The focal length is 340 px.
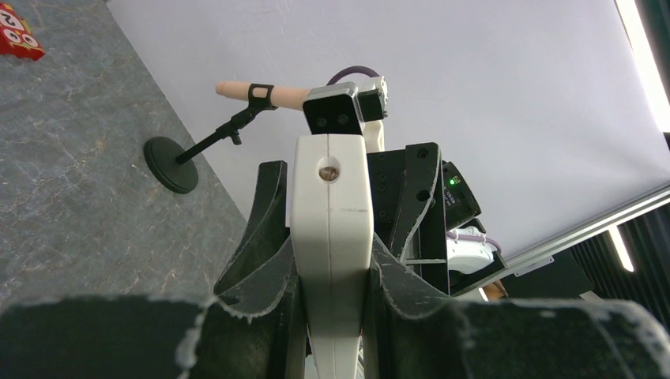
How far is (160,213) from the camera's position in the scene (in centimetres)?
54.1

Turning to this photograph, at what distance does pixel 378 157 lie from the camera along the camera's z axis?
24.7 centimetres

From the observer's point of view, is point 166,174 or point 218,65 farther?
point 218,65

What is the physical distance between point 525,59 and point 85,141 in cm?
84.9

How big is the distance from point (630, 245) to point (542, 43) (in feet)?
9.21

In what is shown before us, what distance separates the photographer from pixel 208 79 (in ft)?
2.59

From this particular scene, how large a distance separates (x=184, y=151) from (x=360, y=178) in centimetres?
61.2

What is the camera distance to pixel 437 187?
8.89 inches

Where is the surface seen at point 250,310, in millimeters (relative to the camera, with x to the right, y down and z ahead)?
(-17, 23, 63)

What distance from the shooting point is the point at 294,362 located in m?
0.09

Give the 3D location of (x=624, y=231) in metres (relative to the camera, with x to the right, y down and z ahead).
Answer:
(2.305, 0.342, 2.728)

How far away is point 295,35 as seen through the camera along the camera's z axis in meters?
0.76

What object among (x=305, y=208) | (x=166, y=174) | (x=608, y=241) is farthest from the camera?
(x=608, y=241)

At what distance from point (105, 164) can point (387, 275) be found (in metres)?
0.53

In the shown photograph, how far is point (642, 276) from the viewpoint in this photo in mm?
2553

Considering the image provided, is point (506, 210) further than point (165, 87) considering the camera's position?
Yes

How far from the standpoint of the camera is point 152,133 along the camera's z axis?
62.7cm
